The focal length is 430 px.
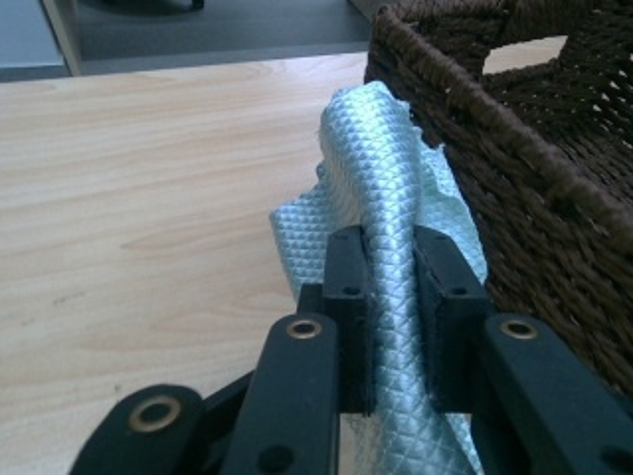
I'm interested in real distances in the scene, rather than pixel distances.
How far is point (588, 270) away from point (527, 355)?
84 millimetres

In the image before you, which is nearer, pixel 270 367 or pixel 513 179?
pixel 270 367

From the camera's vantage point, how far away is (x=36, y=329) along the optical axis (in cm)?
20.8

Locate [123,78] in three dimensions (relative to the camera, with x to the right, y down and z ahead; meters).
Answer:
(-0.152, -0.126, 0.347)

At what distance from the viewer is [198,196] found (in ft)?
0.894

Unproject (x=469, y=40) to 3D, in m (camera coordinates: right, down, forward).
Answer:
(0.082, -0.105, 0.224)

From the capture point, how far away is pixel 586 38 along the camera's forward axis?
0.277 meters

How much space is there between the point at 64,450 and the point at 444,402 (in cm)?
16.8

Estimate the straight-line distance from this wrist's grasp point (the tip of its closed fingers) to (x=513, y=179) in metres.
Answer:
0.067

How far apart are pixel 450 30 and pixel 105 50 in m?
1.507

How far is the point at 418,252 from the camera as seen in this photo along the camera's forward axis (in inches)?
3.60

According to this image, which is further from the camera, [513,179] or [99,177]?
[99,177]

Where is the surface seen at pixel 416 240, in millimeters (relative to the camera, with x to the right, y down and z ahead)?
(23, 1, 96)

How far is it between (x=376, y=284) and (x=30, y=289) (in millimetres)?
203

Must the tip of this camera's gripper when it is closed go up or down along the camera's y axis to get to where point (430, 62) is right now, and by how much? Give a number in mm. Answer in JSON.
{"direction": "up", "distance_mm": 78}

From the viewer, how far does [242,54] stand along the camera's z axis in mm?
1498

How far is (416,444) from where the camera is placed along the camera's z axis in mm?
77

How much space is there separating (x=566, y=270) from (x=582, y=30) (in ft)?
0.723

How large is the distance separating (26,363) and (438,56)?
221 mm

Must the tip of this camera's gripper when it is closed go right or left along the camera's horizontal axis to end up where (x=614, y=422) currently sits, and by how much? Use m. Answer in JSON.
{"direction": "right", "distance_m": 0.019}

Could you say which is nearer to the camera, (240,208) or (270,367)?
(270,367)

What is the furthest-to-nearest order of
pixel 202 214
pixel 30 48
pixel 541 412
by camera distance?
1. pixel 30 48
2. pixel 202 214
3. pixel 541 412

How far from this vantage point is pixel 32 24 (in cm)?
116.6

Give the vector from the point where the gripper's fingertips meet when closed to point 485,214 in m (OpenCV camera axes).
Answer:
(0.049, -0.016, 0.051)

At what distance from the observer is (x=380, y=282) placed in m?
0.091

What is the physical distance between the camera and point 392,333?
0.085 m

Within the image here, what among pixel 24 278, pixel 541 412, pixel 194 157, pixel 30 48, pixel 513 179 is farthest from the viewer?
pixel 30 48
